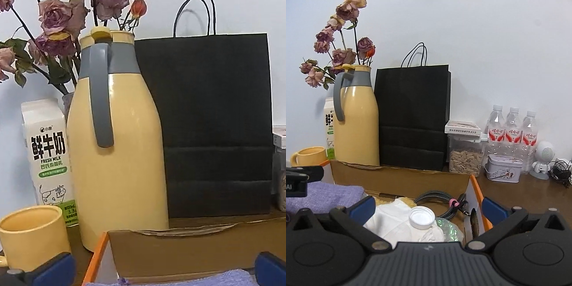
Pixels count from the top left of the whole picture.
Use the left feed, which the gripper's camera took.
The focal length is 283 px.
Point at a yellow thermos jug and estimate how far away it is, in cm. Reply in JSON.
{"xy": [118, 144], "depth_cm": 34.6}
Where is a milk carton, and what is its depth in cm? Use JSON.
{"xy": [50, 163], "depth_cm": 45.3}
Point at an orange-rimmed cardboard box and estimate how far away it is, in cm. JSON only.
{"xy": [92, 265], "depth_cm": 23.8}
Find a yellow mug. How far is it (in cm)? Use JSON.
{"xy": [28, 238], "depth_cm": 30.6}
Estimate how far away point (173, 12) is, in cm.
51.5
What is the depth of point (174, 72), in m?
0.461
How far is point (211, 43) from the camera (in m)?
0.437
